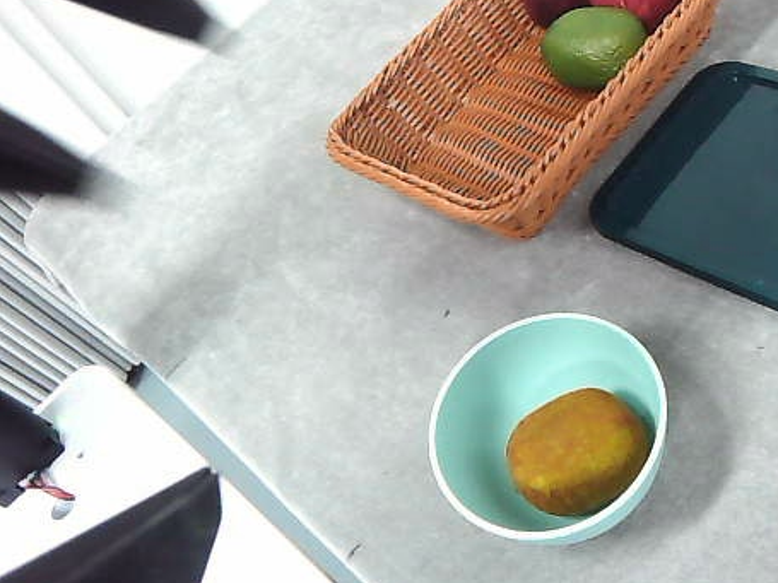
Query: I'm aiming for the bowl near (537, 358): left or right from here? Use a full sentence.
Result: To line up with the bowl near (537, 358), the gripper must shift right.
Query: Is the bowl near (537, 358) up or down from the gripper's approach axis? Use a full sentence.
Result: In the gripper's frame, pointing straight at the bowl near (537, 358) requires the gripper to move down.
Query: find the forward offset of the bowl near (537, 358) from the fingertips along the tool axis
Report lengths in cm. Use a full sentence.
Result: Along the gripper's pointing direction, the bowl near (537, 358) lies ahead of the fingertips by 27.9 cm.
